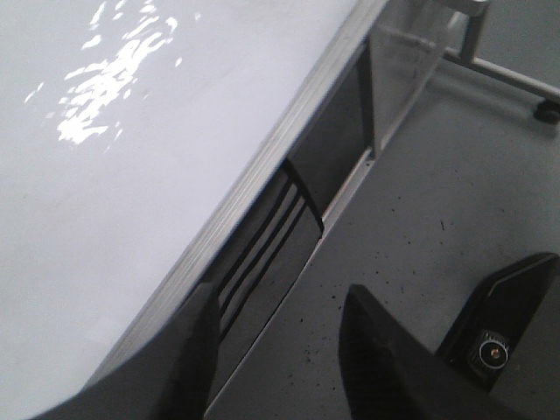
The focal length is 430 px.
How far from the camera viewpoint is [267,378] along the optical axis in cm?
104.3

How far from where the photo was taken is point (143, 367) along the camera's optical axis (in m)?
0.073

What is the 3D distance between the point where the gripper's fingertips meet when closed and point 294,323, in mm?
999

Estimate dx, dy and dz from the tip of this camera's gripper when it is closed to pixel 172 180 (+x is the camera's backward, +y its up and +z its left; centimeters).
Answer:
(-15.3, 4.0, 6.7)

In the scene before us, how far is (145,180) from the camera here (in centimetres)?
26.1

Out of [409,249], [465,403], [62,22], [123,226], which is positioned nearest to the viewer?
[465,403]

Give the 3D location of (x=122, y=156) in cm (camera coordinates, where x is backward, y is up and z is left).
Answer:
(-25.1, 2.1, 9.2)

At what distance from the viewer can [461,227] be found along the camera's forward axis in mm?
1061

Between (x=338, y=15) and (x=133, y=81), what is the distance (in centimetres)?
15.3

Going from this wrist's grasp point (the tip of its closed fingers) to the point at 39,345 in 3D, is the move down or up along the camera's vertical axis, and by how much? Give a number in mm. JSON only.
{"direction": "down", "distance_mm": 54}

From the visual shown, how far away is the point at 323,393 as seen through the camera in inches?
39.70

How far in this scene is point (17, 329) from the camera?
0.791 ft

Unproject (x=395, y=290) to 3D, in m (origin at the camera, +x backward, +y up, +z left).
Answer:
(-1.046, -0.238, -0.278)

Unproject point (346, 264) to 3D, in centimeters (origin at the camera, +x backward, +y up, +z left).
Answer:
(-109.1, -18.3, -16.8)

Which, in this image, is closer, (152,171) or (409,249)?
(152,171)

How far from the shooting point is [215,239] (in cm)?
28.8

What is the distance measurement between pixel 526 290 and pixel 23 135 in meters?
0.914

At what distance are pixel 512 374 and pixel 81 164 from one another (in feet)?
2.540

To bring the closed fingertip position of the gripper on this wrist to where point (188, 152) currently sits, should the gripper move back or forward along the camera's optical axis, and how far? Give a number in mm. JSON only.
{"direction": "forward", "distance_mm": 155}

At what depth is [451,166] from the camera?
3.659 feet

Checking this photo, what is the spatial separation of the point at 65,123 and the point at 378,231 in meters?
0.951

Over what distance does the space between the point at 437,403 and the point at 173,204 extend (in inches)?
8.93

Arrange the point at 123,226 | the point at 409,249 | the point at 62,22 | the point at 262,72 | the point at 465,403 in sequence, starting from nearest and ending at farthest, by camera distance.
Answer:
the point at 465,403 → the point at 62,22 → the point at 123,226 → the point at 262,72 → the point at 409,249

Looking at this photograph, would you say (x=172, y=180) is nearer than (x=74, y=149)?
No

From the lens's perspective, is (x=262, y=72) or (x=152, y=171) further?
(x=262, y=72)

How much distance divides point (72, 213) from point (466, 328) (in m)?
0.852

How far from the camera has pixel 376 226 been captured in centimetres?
110.6
